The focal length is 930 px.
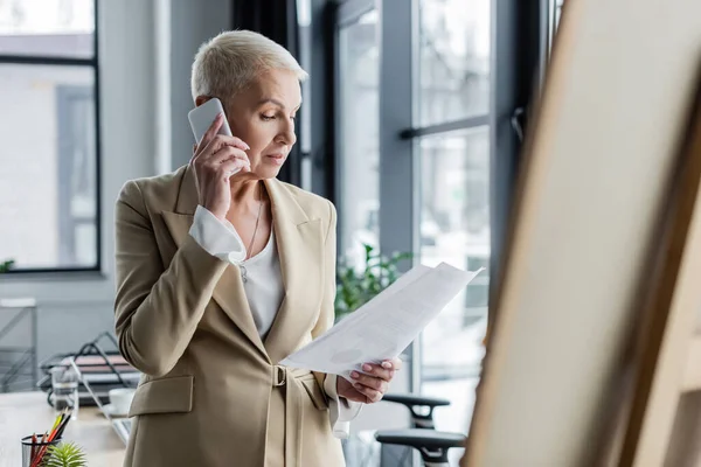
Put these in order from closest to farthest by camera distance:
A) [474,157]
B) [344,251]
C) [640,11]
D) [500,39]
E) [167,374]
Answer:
[640,11], [167,374], [500,39], [474,157], [344,251]

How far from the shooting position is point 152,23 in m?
6.24

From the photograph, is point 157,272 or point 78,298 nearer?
point 157,272

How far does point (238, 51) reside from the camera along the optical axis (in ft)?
4.67

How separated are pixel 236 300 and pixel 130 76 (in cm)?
516

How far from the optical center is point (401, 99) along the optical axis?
13.1 feet

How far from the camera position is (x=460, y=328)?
353 centimetres

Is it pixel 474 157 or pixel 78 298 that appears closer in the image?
pixel 474 157

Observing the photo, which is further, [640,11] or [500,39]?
[500,39]

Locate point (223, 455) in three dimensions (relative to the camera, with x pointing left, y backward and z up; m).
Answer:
(0.19, -1.40, -0.34)

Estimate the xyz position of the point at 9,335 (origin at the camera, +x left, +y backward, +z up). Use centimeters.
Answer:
(219, -596, -66)

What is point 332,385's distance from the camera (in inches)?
58.5

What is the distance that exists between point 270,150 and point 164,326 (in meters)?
0.32

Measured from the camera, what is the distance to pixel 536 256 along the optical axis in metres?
0.58

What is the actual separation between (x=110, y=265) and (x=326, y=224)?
16.5ft

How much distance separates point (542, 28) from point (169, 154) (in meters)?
3.26

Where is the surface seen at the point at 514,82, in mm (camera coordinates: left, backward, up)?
(-507, -2869, 467)

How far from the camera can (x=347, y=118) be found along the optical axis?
192 inches

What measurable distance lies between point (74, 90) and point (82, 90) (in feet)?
0.18

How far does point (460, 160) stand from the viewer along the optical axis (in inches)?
138

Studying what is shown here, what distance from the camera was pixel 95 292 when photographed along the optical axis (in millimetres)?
6223

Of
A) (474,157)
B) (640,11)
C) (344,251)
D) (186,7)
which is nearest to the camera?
(640,11)

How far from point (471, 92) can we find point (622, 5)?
111 inches
